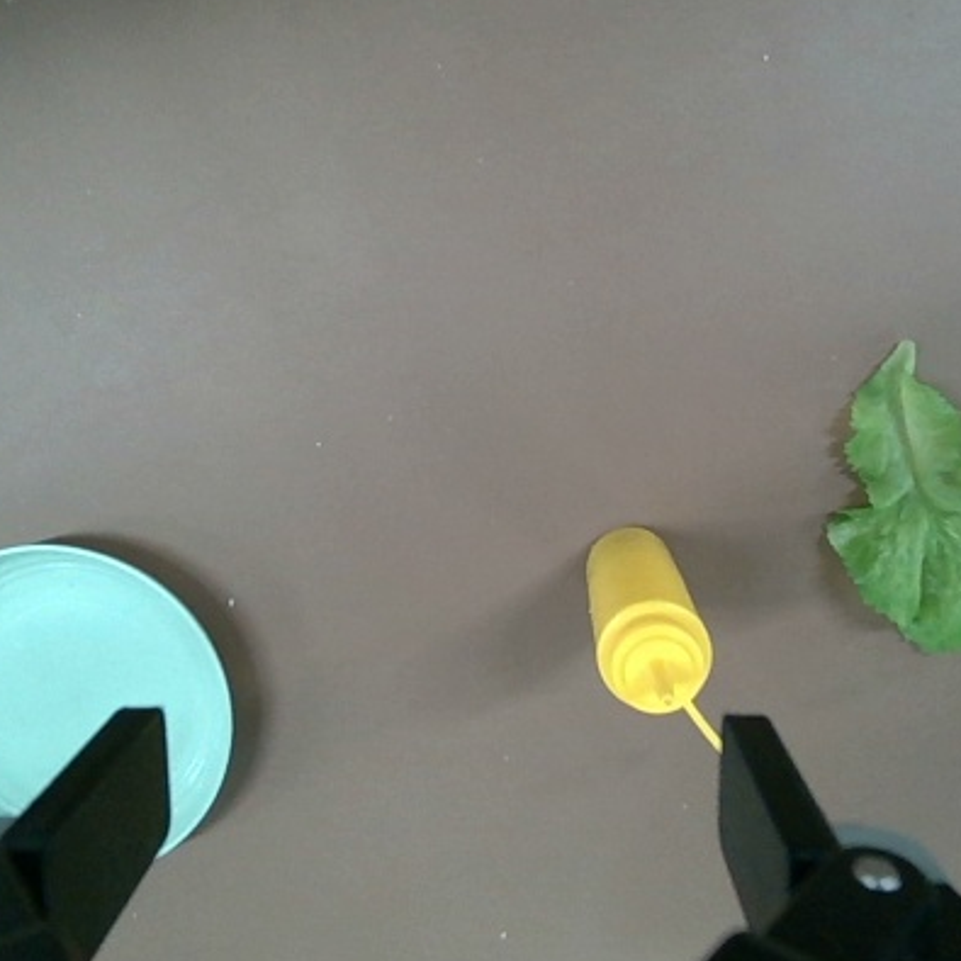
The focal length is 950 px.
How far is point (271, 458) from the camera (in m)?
0.526
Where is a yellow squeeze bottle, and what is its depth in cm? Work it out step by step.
Position in the image: (650, 638)
Edge pixels: (597, 647), (706, 633)
Span in the image = √((706 - 597)² + (647 - 633)²) = 110 px
True span ≈ 4.5 cm
Distance from the camera = focal length · true span / span in the image = 950 · 4.5 / 110 = 38.9 cm
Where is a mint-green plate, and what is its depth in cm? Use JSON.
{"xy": [13, 658], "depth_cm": 53.7}
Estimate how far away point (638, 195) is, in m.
0.503
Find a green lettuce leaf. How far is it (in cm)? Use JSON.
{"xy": [959, 541], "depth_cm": 50.9}
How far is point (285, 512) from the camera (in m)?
0.530
